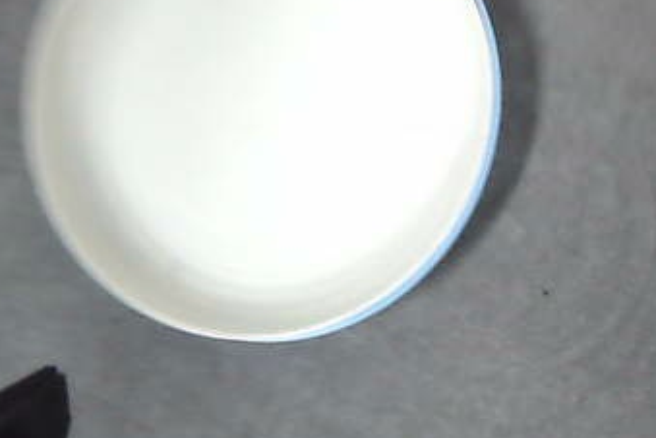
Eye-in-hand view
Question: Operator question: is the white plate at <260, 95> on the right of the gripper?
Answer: no

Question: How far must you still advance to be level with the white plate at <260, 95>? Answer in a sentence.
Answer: The axial distance from the jaws to the white plate at <260, 95> is 0.272m.

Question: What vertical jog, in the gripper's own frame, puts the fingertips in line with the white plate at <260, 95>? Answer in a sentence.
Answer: The up/down move of the end effector in its own frame that lines it up with the white plate at <260, 95> is 0.032m down.

